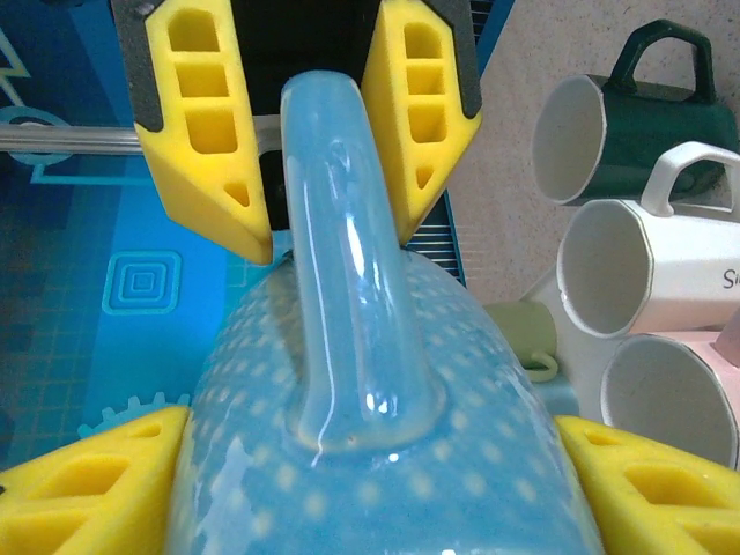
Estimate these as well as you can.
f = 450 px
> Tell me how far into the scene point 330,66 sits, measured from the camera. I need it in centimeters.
15.9 cm
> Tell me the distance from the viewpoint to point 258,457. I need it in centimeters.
5.5 cm
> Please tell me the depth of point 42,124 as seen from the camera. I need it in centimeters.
78.5 cm
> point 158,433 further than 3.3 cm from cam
Yes
